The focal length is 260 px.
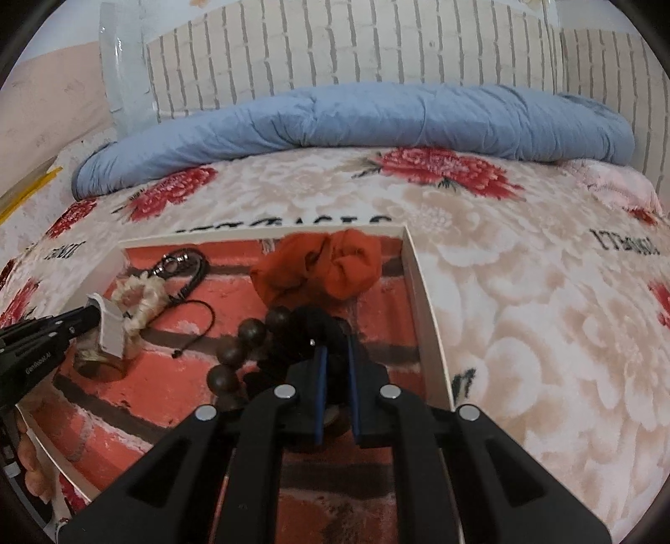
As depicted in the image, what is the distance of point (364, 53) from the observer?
669 millimetres

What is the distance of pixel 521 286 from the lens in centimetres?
17.3

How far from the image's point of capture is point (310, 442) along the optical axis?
0.06 meters

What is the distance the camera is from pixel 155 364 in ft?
0.48

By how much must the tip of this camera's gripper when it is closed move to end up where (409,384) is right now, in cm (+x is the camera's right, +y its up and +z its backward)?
(4.1, -2.6, -0.5)

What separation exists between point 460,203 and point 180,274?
316 millimetres

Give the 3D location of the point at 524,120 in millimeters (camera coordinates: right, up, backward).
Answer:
(446, 364, -404)

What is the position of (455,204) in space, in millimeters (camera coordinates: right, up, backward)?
(139, 82, -270)

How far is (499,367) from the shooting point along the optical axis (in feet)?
0.43

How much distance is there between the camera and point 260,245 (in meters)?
0.23

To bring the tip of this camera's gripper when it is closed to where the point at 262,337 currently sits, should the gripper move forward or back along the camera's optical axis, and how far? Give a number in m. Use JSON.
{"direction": "forward", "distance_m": 0.021}

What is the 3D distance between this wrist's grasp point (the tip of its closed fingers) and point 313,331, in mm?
17

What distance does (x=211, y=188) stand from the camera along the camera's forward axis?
41.3cm

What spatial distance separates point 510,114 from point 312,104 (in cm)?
47.8

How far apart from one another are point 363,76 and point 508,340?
968 mm

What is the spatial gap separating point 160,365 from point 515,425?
23.5 cm

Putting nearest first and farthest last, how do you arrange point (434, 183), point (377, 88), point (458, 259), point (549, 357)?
point (549, 357), point (458, 259), point (434, 183), point (377, 88)

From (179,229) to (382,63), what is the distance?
0.89m

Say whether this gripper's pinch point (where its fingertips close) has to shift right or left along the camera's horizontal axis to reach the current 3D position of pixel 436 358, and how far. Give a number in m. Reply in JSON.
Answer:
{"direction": "right", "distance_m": 0.049}

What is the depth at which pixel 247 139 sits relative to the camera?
0.52m

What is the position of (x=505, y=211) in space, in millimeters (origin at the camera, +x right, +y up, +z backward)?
(213, 79, -267)

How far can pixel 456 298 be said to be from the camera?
0.18m

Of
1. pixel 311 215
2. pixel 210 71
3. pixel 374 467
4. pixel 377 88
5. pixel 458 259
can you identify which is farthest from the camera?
pixel 210 71

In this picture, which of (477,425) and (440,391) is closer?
(477,425)

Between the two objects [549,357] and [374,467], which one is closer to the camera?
[374,467]

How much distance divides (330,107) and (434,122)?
0.761 ft
